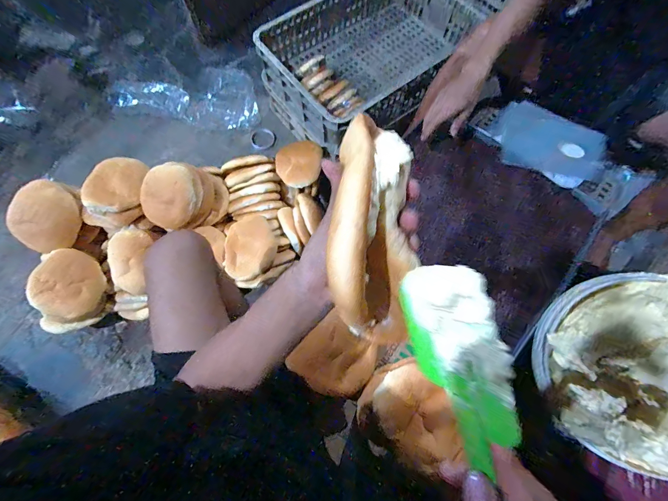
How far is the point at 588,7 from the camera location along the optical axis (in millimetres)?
765

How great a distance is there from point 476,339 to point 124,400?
1.035 feet

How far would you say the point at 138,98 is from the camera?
47.70 inches

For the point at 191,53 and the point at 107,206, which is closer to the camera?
the point at 107,206

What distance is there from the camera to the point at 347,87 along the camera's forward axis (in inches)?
39.00

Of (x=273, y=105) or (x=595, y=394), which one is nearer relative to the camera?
(x=595, y=394)

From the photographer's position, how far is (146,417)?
309 millimetres

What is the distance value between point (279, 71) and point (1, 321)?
1178 mm

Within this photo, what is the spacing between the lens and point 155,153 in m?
1.224

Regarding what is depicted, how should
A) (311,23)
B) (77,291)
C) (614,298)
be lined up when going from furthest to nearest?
(311,23) → (77,291) → (614,298)

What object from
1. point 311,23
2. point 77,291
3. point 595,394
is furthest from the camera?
point 311,23

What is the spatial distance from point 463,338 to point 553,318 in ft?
1.869

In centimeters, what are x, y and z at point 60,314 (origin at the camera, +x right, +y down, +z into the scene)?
(-69.2, 16.2, 81.5)

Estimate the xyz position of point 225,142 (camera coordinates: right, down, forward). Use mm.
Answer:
(-415, -415, 1231)

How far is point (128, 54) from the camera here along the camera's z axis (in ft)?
3.907

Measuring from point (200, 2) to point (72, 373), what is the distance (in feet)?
4.228

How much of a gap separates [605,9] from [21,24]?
153.5cm

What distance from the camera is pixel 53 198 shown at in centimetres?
90.1

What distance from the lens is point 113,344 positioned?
3.182 ft

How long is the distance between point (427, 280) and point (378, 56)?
1269mm

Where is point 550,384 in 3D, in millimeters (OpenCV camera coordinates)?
(384, 238, 573)

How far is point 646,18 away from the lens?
72.3cm
